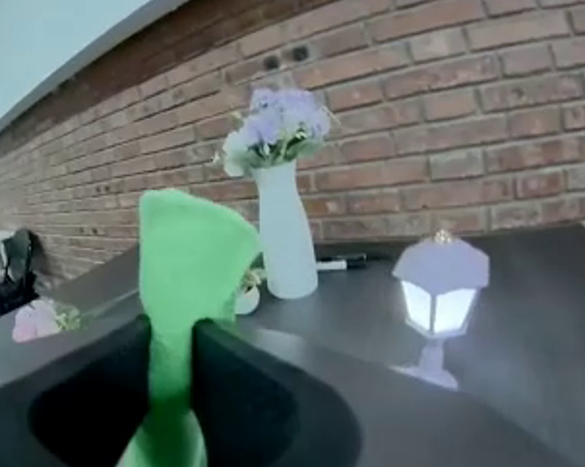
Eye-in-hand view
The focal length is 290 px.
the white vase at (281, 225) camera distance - 51.3 cm.
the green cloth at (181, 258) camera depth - 10.5 cm.
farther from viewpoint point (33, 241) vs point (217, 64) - Point (33, 241).
